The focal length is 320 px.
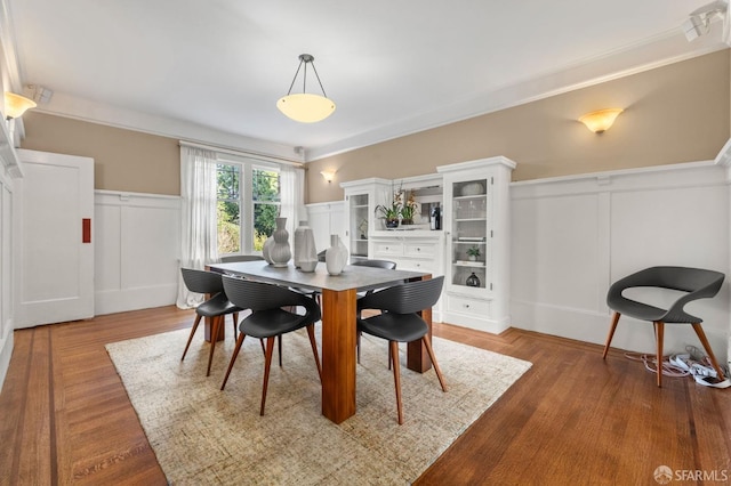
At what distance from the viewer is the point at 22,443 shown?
160cm

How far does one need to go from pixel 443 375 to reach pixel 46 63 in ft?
15.3

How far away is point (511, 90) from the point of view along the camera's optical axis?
3.57m

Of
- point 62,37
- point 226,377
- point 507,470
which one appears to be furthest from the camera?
point 62,37

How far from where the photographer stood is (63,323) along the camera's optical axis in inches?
144

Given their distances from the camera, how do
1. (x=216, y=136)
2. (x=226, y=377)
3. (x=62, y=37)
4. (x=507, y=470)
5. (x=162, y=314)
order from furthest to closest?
1. (x=216, y=136)
2. (x=162, y=314)
3. (x=62, y=37)
4. (x=226, y=377)
5. (x=507, y=470)

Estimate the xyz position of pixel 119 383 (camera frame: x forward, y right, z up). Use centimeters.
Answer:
(223, -174, -99)

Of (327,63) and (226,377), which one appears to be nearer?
(226,377)

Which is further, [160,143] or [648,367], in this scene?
[160,143]

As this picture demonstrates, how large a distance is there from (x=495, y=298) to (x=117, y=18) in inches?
164

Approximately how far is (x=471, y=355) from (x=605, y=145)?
2.36 metres

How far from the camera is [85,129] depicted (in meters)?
3.98

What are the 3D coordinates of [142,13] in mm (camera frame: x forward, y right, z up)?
(2387, -1681, 1733)

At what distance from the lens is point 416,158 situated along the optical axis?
179 inches

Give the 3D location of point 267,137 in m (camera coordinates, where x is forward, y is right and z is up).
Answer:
(5.40, -1.66, 1.80)

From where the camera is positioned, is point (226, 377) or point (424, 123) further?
point (424, 123)

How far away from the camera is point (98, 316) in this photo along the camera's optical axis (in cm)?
400

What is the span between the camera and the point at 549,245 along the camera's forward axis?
3.32 metres

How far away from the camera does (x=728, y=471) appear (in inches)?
55.8

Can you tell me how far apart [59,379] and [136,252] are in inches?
95.8

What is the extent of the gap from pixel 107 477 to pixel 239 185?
15.1 ft

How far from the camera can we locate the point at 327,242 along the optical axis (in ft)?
19.2

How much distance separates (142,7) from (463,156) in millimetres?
3427
